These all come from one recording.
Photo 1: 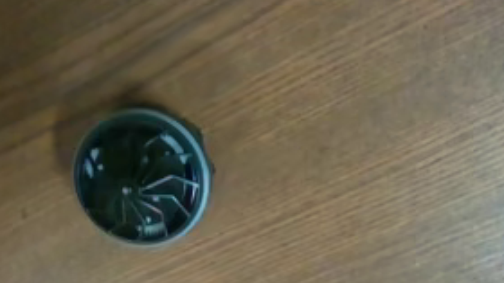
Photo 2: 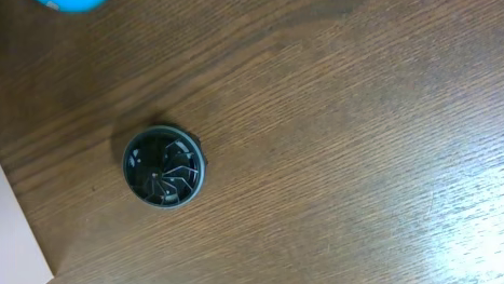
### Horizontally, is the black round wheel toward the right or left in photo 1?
left

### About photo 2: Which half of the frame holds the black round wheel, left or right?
left

